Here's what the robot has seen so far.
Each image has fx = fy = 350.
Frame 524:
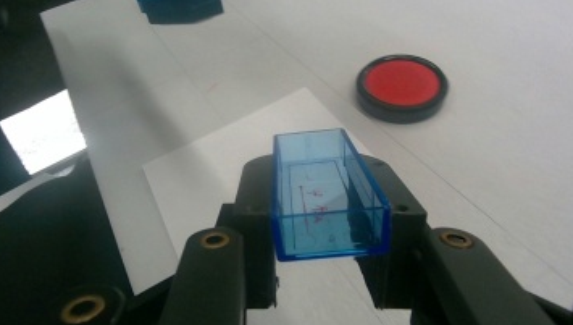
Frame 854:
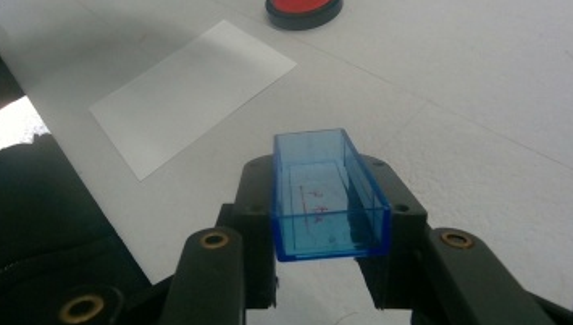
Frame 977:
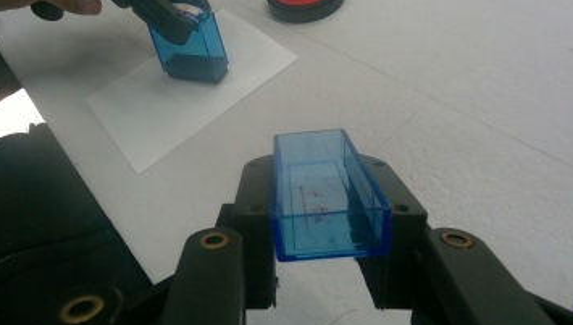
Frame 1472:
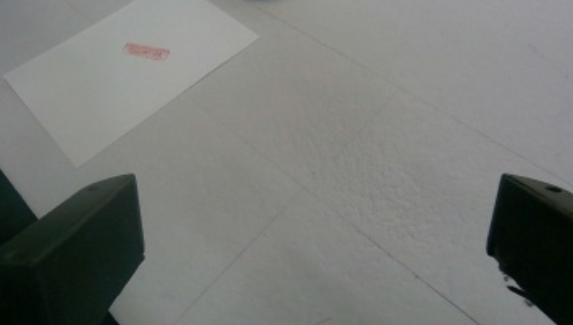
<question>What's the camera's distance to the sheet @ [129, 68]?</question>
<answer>That's 0.238 metres.</answer>
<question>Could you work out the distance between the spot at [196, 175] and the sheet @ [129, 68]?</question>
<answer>It comes to 0.101 metres.</answer>
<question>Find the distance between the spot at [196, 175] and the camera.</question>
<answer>About 0.195 metres from the camera.</answer>
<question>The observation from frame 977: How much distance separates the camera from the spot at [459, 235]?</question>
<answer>0.074 metres.</answer>
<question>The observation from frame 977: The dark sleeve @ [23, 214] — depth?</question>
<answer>Roughly 0.233 metres.</answer>
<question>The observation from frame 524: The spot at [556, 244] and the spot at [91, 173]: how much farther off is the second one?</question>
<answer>Close to 0.081 metres.</answer>
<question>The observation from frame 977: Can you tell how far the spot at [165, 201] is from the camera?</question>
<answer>Somewhere near 0.219 metres.</answer>
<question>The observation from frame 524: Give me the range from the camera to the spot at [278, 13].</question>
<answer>That's 0.381 metres.</answer>
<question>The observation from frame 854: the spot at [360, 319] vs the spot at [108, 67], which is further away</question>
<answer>That's the spot at [108, 67].</answer>
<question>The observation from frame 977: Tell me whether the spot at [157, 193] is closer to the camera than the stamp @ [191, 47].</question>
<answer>yes</answer>
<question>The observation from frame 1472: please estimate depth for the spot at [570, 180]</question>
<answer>0.184 metres from the camera.</answer>
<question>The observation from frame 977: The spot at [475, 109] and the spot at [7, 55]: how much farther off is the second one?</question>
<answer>Looks like 0.134 metres.</answer>
